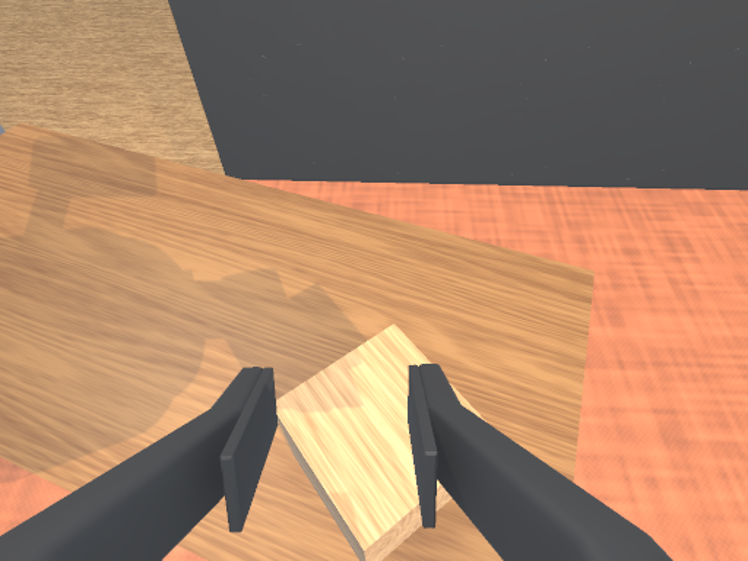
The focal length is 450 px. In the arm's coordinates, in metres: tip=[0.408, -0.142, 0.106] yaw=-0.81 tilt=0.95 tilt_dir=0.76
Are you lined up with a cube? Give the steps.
Cube: at (361, 441)
Where the gripper would land if it went straight down: (348, 441)
Gap right in the picture ≈ 0.004 m
Gap up in the picture ≈ 0.000 m
Picture right, in the arm's axes = (cos(yaw), sin(yaw)) = (cos(-0.81), sin(-0.81)) = (0.689, -0.724)
Picture up, in the arm's axes = (-sin(yaw), cos(yaw)) = (0.724, 0.689)
Move = gap right · picture right + gap up · picture up = 0.004 · (0.689, -0.724) + 0.000 · (0.724, 0.689) = (0.003, -0.003) m
Goal = tip + move = (0.408, -0.142) + (0.003, -0.003) = (0.411, -0.145) m
Distance to move = √(0.003² + (-0.003)²) = 0.004 m
Lined up (within 0.02 m)? 0.004 < 0.02, so yes
